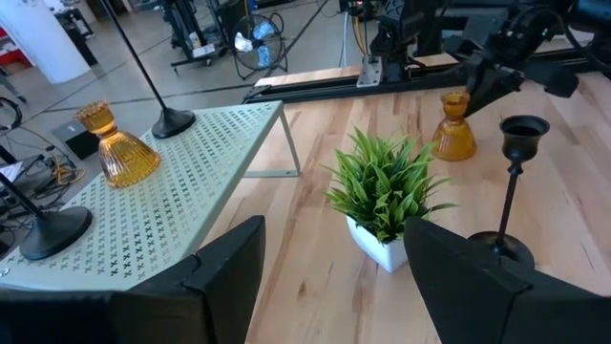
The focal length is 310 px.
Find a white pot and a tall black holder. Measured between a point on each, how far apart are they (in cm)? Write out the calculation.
White pot: at (389, 254), depth ≈ 31.7 cm
Tall black holder: at (525, 128), depth ≈ 23.9 cm
Offset in the image plane ≈ 14.6 cm
Depth offset = 31.7 - 23.9 = 7.8 cm
Straight-line distance = sqrt(offset in the image plane^2 + depth offset^2) = sqrt(14.6^2 + 7.8^2) = 16.6 cm
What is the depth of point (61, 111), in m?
4.021
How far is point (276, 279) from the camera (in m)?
0.384
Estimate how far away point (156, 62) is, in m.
4.778
